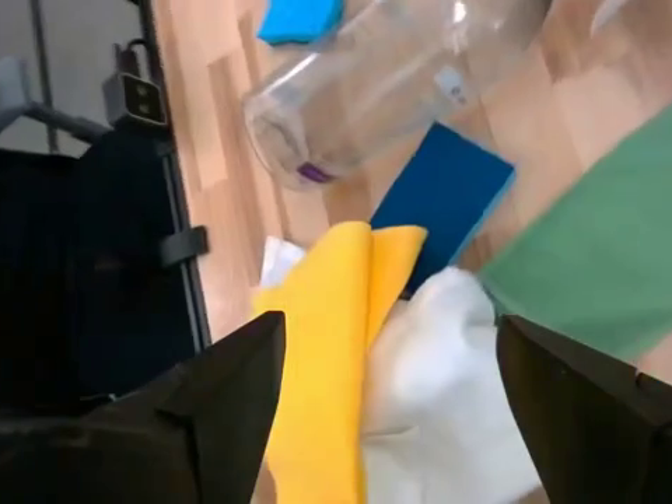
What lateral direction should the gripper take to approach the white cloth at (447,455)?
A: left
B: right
B: right

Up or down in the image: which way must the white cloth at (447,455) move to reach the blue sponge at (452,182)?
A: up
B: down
A: up

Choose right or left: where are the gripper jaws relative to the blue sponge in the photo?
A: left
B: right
A: left

